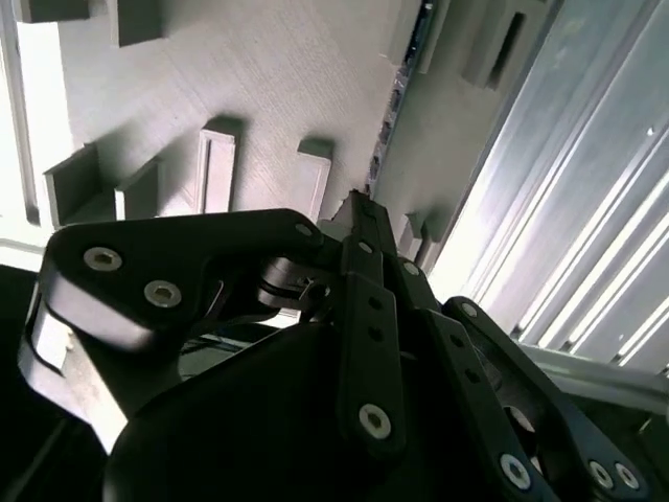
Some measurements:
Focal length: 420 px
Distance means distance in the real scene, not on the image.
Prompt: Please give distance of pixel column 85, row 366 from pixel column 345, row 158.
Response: 166 millimetres.

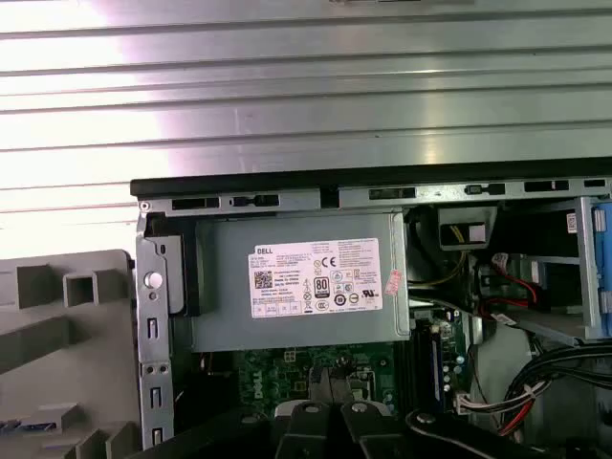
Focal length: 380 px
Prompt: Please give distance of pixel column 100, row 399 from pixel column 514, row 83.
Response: 525 millimetres.

